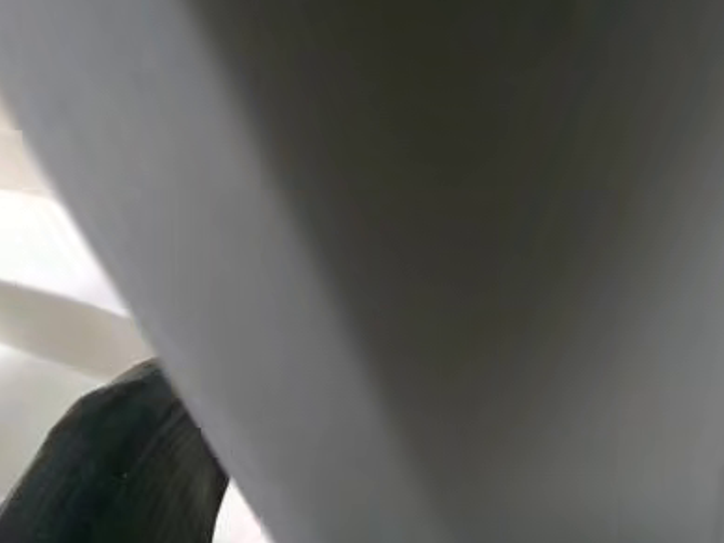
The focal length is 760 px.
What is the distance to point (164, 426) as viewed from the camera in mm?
72

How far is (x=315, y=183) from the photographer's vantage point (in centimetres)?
4.7

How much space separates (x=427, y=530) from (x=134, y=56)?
0.137 feet

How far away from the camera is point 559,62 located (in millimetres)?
43

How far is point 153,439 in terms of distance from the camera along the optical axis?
71 millimetres

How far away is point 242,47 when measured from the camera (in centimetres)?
4.5

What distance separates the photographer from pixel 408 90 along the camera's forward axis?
0.043 meters

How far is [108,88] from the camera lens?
0.181 ft

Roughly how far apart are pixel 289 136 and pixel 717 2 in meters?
0.030

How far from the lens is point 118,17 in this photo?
0.051 meters

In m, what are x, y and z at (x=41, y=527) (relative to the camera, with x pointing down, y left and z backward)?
(0.020, 0.025, -0.061)

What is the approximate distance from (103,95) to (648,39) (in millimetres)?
38

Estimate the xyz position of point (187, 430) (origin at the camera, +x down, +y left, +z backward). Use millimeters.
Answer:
(15, 17, -74)

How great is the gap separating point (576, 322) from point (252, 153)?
25 mm

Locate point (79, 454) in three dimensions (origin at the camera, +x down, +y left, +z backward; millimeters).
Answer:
(16, 25, -68)

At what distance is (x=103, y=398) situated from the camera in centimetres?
7.8
